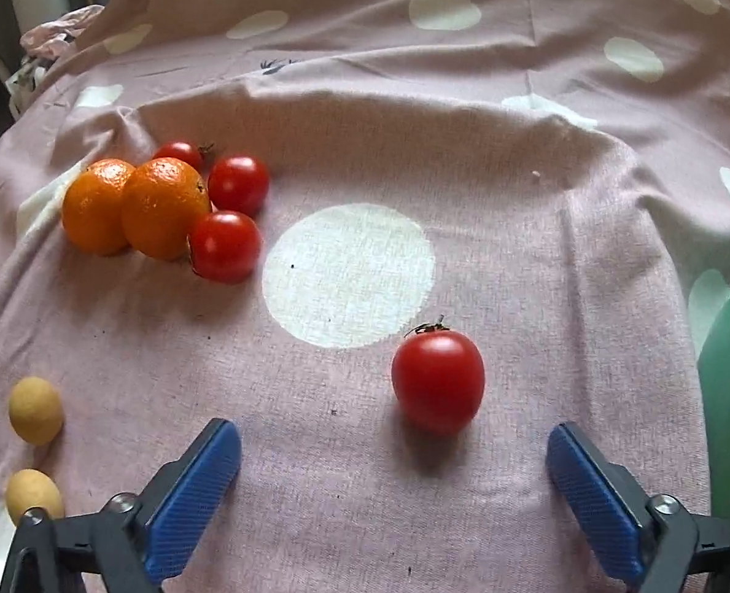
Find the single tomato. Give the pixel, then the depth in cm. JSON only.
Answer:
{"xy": [438, 382], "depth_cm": 9.8}

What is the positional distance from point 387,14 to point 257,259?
279mm

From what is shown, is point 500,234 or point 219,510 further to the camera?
point 500,234

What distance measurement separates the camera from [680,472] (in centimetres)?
6.9

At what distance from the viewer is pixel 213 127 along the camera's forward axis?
0.578 feet

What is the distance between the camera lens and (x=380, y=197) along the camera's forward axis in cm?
16.5

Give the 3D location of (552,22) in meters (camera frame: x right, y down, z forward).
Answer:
(0.169, -0.265, 0.256)

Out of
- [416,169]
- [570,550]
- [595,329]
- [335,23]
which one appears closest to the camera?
[570,550]

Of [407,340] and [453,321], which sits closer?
[407,340]

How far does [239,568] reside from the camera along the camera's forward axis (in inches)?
3.44

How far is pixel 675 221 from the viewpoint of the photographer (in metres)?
0.123

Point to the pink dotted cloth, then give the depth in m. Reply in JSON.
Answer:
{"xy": [522, 191], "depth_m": 0.155}

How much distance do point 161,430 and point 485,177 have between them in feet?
0.549

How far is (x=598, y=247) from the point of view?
122 millimetres

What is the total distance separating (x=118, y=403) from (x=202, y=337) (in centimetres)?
4.3

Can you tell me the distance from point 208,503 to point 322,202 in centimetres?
13.0

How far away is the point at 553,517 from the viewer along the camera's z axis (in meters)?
0.088

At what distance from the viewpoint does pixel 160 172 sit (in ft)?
0.422

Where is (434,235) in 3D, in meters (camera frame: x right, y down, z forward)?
(0.028, -0.025, 0.153)
